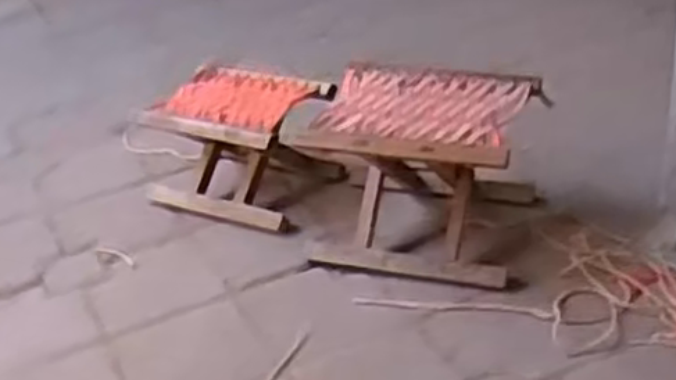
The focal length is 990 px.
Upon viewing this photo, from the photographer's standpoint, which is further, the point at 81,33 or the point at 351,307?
the point at 81,33

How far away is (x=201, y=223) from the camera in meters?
1.710

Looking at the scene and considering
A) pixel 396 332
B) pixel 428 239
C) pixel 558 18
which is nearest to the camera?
pixel 396 332

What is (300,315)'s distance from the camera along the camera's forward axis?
58.46 inches

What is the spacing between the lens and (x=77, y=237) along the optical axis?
1.719m

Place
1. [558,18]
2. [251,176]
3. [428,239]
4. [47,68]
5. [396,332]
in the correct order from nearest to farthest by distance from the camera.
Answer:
[396,332], [428,239], [251,176], [47,68], [558,18]

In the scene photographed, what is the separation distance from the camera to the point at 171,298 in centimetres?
154.4

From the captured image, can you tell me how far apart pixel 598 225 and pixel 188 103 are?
2.395 ft

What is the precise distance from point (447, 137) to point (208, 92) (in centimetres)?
51.2

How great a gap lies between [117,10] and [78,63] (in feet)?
1.079

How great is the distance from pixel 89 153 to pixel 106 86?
31.7 cm

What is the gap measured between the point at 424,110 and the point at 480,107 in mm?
88

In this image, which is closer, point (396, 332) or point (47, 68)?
point (396, 332)

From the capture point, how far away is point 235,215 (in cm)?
170.9

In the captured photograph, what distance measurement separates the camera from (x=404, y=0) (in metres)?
2.831

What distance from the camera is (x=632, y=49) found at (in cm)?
242.7

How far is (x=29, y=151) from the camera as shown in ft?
6.617

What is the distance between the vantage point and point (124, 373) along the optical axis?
139.7 cm

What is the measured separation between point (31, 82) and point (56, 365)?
3.488 ft

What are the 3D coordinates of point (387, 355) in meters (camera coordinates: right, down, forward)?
(0.070, 0.233, 1.387)

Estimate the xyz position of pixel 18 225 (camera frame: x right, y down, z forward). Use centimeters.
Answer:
(-57.5, 6.4, 177.6)

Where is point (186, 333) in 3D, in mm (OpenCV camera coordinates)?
(-224, 213, 1463)

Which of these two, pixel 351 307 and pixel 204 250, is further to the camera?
pixel 204 250
